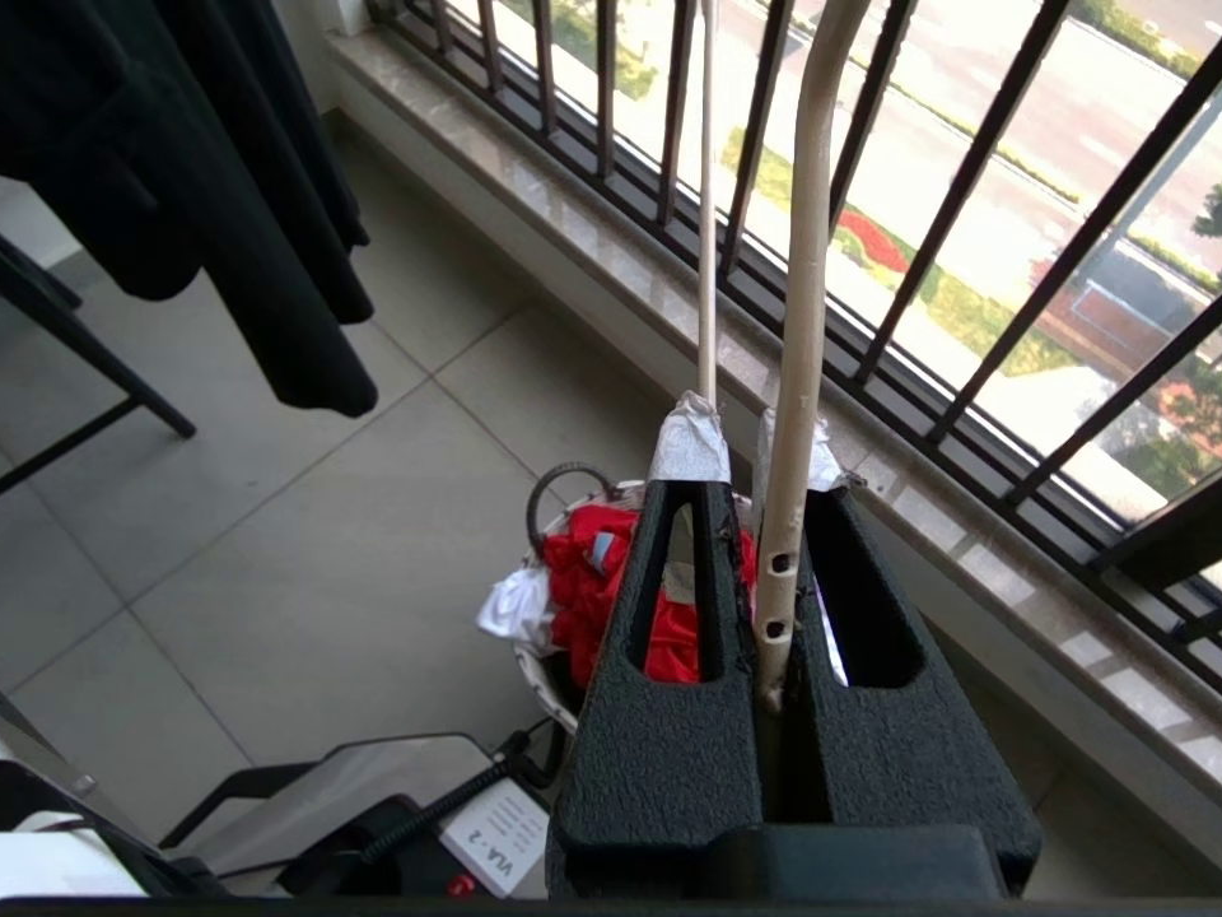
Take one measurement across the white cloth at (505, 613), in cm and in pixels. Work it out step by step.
True span ≈ 8.7 cm
Endpoints: (477, 616), (553, 610)
Apparent span = √((553 - 477)² + (616 - 610)²) = 76 px
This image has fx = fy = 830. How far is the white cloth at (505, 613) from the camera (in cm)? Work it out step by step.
Distance = focal length · true span / apparent span = 830 · 8.7 / 76 = 95.0 cm
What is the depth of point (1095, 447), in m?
0.985
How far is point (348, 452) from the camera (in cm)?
139.0
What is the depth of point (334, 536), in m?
1.326
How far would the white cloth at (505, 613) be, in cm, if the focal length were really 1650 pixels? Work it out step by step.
Distance = focal length · true span / apparent span = 1650 · 8.7 / 76 = 188.9 cm
